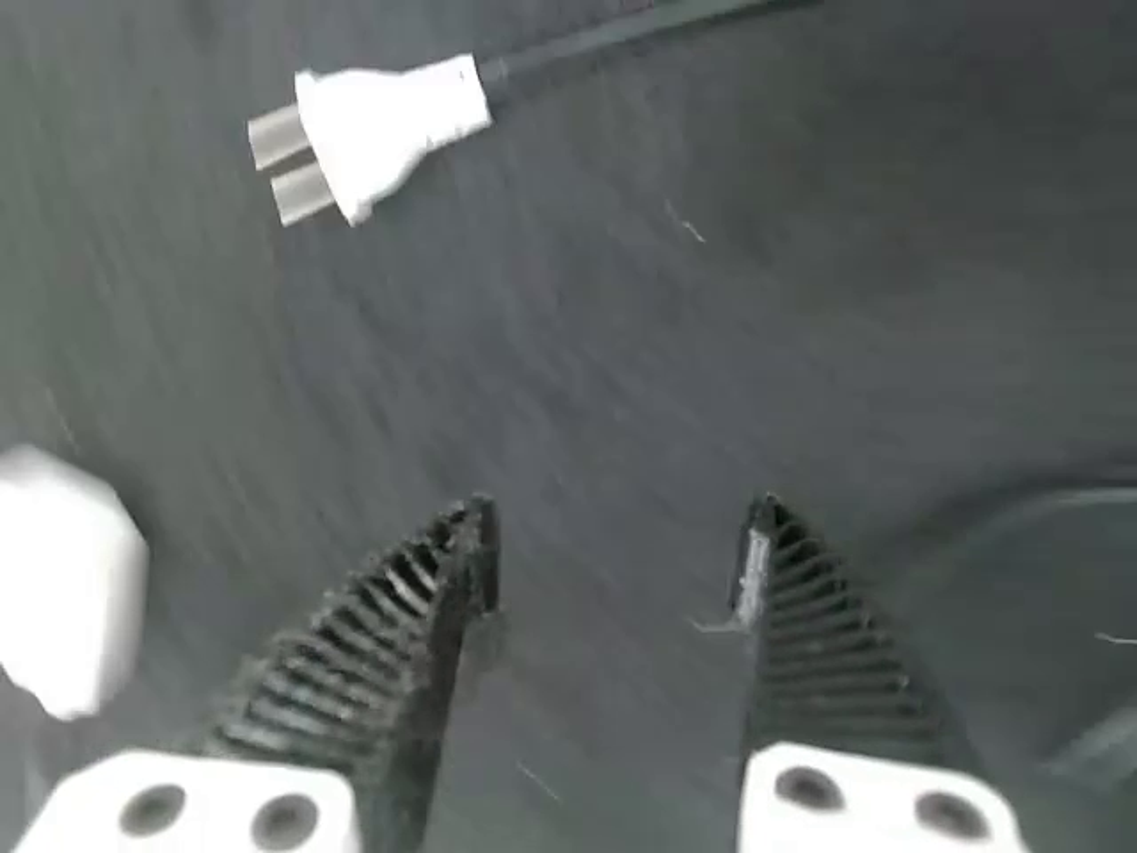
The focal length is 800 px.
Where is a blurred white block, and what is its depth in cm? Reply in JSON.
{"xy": [63, 578], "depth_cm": 20.6}
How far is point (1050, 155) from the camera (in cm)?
16.1
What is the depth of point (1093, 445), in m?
0.17
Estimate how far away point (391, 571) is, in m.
0.11
